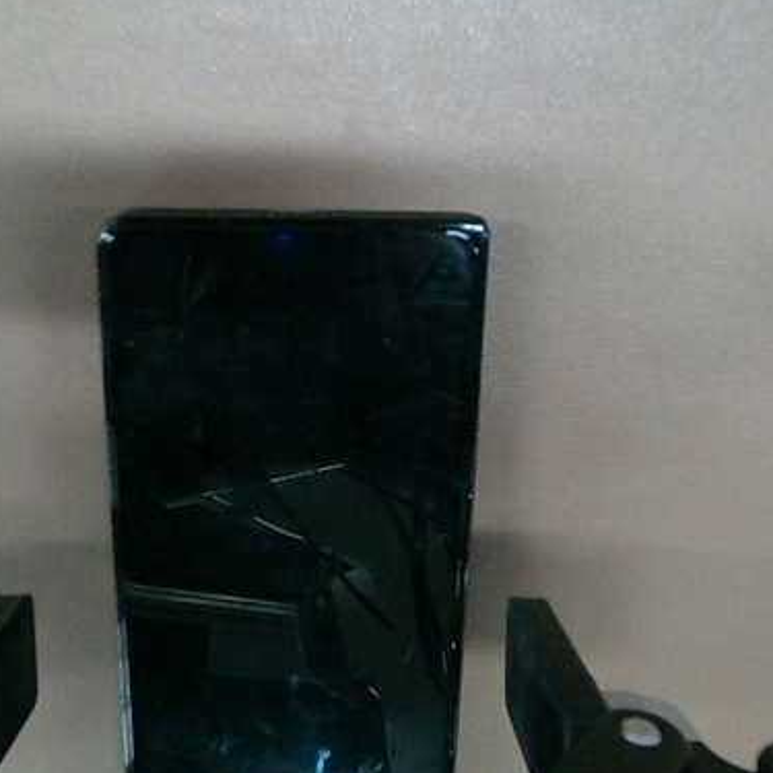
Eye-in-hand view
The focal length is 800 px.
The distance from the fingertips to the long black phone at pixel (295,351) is 60 millimetres.
